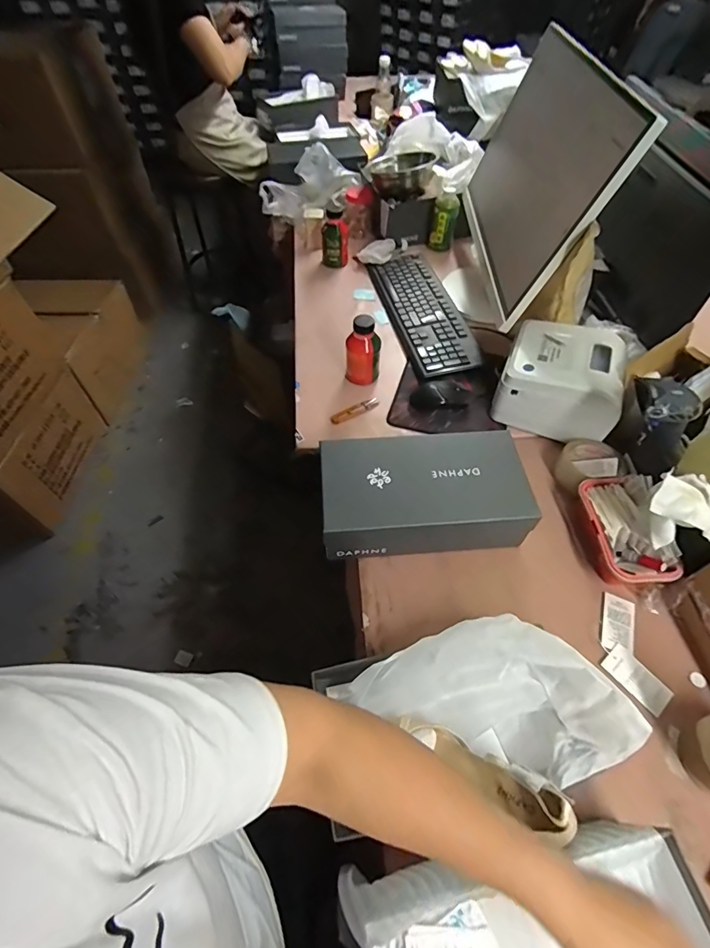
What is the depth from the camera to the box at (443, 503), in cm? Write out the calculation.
Opposite edges: (322, 503), (532, 490)
Real span across the view ≈ 32.0 cm
Span in the image = √((532 − 322)² + (503 − 490)²) = 210 px
Focal length ≈ 430 px
Depth = focal length × real span ÷ span in the image = 430 × 32.0 ÷ 210 = 65.5 cm
